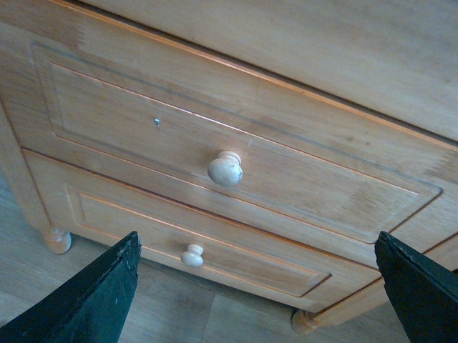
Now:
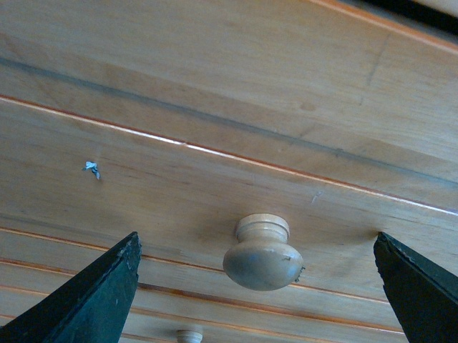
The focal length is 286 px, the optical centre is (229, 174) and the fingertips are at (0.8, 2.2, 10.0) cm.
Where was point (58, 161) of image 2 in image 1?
[143, 118]
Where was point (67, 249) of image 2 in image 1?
[134, 168]
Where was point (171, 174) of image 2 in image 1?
[188, 127]
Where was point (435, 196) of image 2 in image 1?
[301, 146]
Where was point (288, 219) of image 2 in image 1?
[239, 154]
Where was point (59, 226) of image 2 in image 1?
[135, 153]
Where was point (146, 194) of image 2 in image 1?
[177, 137]
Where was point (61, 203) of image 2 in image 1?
[139, 139]
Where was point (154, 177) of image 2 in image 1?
[181, 128]
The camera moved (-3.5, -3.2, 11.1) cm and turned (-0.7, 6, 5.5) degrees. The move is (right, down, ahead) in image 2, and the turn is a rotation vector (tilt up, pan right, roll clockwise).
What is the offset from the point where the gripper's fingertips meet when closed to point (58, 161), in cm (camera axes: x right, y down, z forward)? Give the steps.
Same point in image 1: (143, 118)
Lens distortion: small
With the camera's turn undone = (143, 118) rotated by (0.7, -6, -5.5) degrees = (103, 122)
Parallax in x = 103 - 58 = 45 px
Pixels from centre = 103 - 229 = -126 px
Depth = (focal length * move right - pixels from centre * move ahead) / parallax = (286 * (-3.5) - (-126) * 11.1) / 45 = (-1001 - (-1398.6)) / 45 = 397.6 / 45 = 8.8 cm
Right of the camera = (x - centre x) * depth / focal length = (58 - 229) * 8.8 / 286 = -5.3 cm
Down from the camera = (y - centre y) * depth / focal length = (161 - 174) * 8.8 / 286 = -0.4 cm
Offset = (right, down, depth) - fingertips = (-5.3, -0.4, 8.8) - (0.8, 2.2, 10.0) = (-6.1, -2.6, -1.2) cm
Between the fingers? no
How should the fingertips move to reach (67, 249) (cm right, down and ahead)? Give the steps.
Same point in image 1: (134, 168)
Lens distortion: small
With the camera's turn undone = (134, 168) rotated by (0.7, -6, -5.5) degrees = (99, 175)
Parallax in y = 175 - 249 = -74 px
Pixels from centre = 175 - 174 = 1 px
Depth = (focal length * move down - pixels from centre * move ahead) / parallax = (286 * (-3.2) - 1 * 11.1) / (-74) = (-915.2 - 11.1) / (-74) = -926.3 / (-74) = 12.5 cm
Right of the camera = (x - centre x) * depth / focal length = (67 - 229) * 12.5 / 286 = -7.1 cm
Down from the camera = (y - centre y) * depth / focal length = (249 - 174) * 12.5 / 286 = 3.3 cm
Offset = (right, down, depth) - fingertips = (-7.1, 3.3, 12.5) - (0.8, 2.2, 10.0) = (-7.9, 1.1, 2.5) cm
Between the fingers? no
